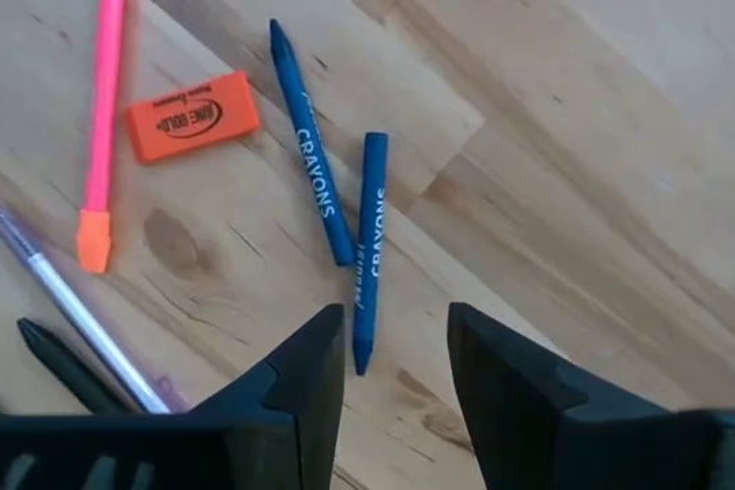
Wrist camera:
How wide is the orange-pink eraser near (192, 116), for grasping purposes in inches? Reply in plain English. Looks like 0.8 inches.
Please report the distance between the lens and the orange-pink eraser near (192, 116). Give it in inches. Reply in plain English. I'd say 6.2 inches.
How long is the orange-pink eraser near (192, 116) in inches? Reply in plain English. 1.9 inches, roughly.
